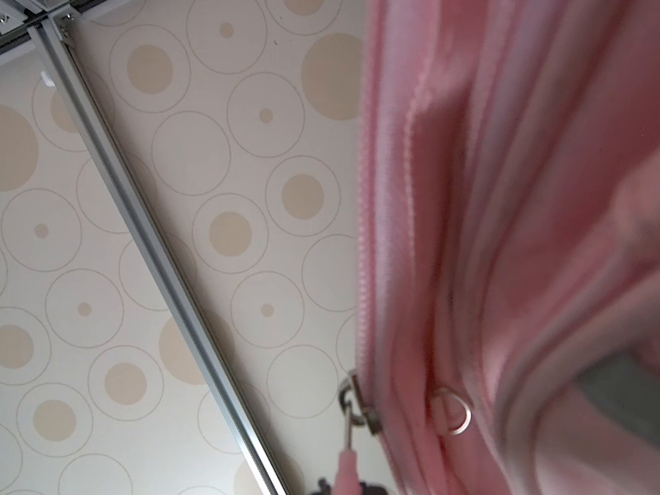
how far the spot at (50, 467) from the metal slider seen at (356, 400)
Measure in mm. Number only. 711
Guess how far the metal slider seen at (356, 400) is from the lens. Measure in mm. Number only. 84
Which one's further back, the spot at (353, 485) or the spot at (96, 288)? spot at (96, 288)
Could you tell me how far apart the spot at (353, 485) and the spot at (96, 288) really are in mm? Number only. 599
The spot at (27, 193) is how far from the camera in mm? Number only. 577
Let me know the depth of the spot at (286, 388). Measure in mm. Number only. 603
Find the distance between the spot at (286, 388) and the spot at (27, 193). Measure in mm. Number only. 428
